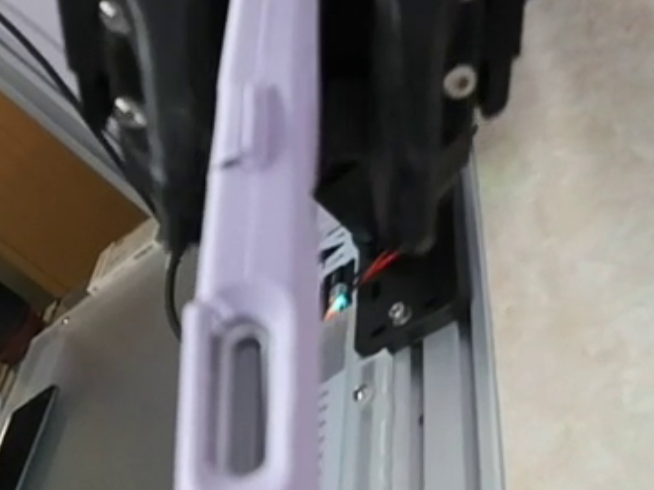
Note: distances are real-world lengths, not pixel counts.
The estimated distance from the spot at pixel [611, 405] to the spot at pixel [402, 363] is 13.5 cm.
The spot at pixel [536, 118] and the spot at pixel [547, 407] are 20.9 cm apart.
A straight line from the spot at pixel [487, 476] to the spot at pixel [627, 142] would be 18.9 cm long.
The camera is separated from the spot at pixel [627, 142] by 46.3 cm.
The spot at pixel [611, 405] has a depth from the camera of 36.2 cm.
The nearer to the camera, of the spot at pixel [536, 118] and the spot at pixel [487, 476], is the spot at pixel [487, 476].
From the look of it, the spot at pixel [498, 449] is 38.9 cm from the camera.
